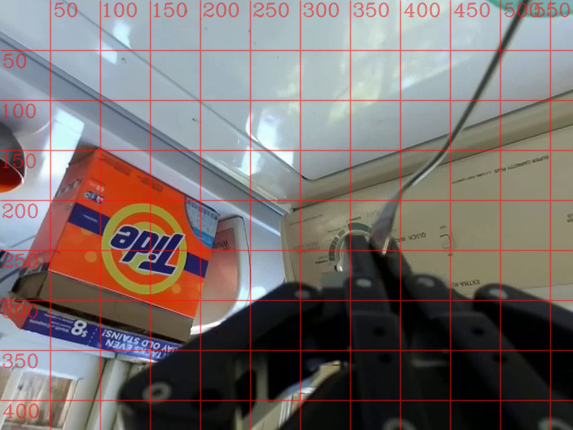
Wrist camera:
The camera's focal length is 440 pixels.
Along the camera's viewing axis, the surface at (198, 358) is 9.4 centimetres out.
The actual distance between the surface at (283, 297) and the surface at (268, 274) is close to 68.3 centimetres.
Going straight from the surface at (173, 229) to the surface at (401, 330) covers 61.0 centimetres.
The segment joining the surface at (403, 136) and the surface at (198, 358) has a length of 44.6 centimetres.
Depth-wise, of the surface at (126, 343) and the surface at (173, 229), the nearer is the surface at (126, 343).
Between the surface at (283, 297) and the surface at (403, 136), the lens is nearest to the surface at (283, 297).
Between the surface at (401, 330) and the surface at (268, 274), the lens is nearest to the surface at (401, 330).
